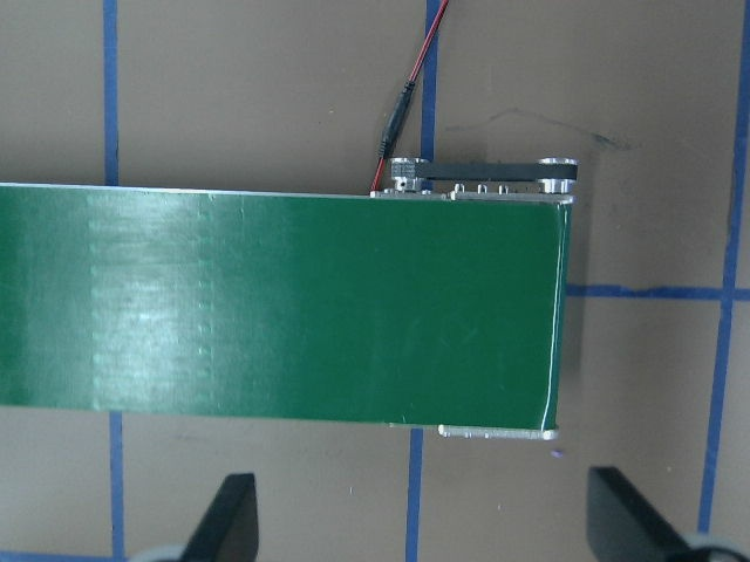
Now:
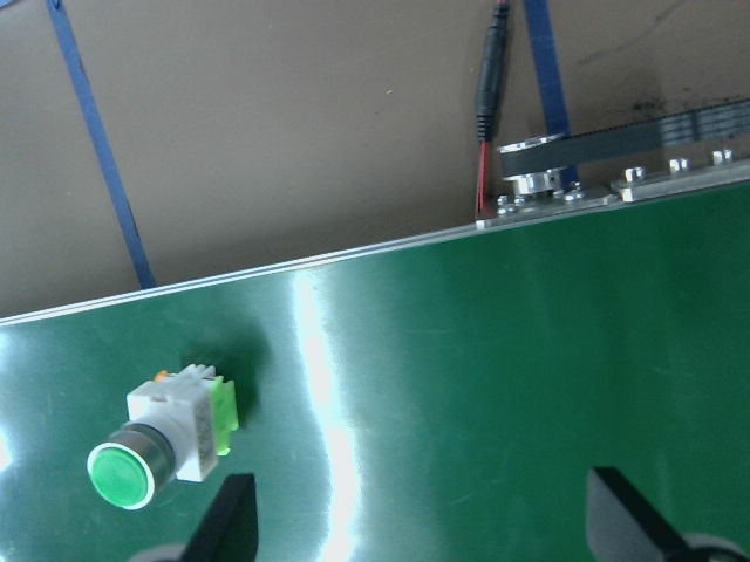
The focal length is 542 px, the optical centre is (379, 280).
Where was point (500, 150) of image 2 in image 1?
[392, 160]
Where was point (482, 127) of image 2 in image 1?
[383, 148]
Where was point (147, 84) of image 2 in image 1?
[162, 55]
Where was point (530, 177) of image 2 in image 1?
[405, 179]
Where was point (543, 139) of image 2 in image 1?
[417, 160]
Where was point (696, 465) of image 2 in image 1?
[460, 361]
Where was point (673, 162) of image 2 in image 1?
[479, 186]
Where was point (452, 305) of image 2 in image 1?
[345, 237]
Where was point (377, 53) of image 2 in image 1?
[330, 86]
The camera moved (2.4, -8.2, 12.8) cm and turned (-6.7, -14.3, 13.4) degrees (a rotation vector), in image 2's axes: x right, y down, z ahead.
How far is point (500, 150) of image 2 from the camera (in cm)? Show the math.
Match in image 1: (392, 160)
Lens distortion: small
Corrected for the turn = (392, 160) rotated by (6.7, 14.3, -13.4) degrees = (494, 70)
Shift in y = 70 - 150 = -80 px
Pixels from centre = 70 - 280 = -210 px
Depth = (focal length × move down - pixels from centre × move ahead) / shift = (542 × (-8.2) - (-210) × 12.8) / (-80) = (-4444.4 - (-2688)) / (-80) = -1756.4 / (-80) = 22.0 cm
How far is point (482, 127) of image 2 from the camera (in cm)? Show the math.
Match in image 1: (383, 148)
Lens distortion: small
Corrected for the turn = (383, 148) rotated by (6.7, 14.3, -13.4) degrees = (482, 61)
Shift in y = 61 - 127 = -66 px
Pixels from centre = 61 - 280 = -219 px
Depth = (focal length × move down - pixels from centre × move ahead) / shift = (542 × (-8.2) - (-219) × 12.8) / (-66) = (-4444.4 - (-2803.2)) / (-66) = -1641.2 / (-66) = 24.9 cm
